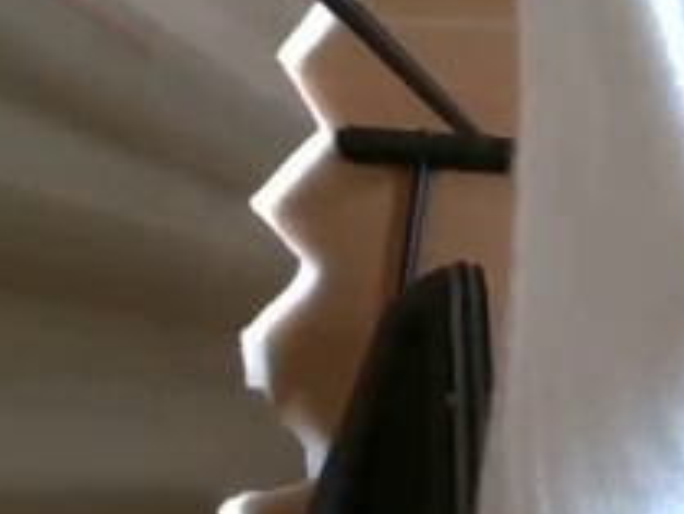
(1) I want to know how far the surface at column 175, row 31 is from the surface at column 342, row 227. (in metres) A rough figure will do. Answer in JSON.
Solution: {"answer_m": 0.4}
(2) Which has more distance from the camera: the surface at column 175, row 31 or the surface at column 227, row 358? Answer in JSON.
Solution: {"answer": "surface at column 227, row 358"}
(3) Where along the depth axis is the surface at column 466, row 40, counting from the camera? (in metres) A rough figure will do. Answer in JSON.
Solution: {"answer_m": 1.3}
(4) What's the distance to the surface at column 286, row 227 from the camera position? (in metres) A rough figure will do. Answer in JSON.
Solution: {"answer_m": 1.4}
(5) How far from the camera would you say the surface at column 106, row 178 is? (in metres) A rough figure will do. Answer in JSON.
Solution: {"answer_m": 1.0}
